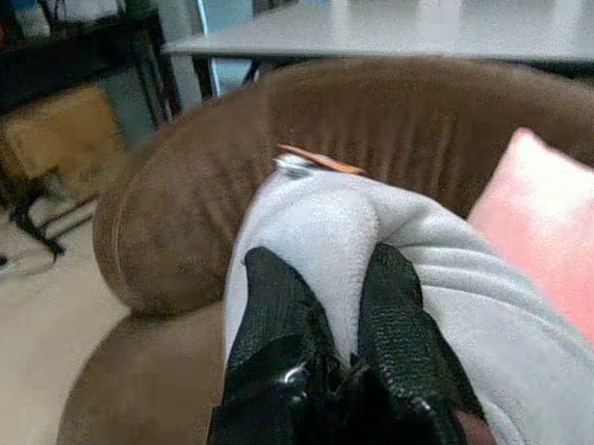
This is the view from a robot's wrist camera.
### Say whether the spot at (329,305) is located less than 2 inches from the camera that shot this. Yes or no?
No.

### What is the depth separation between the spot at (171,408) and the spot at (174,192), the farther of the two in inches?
4.3

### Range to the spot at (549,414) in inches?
3.1

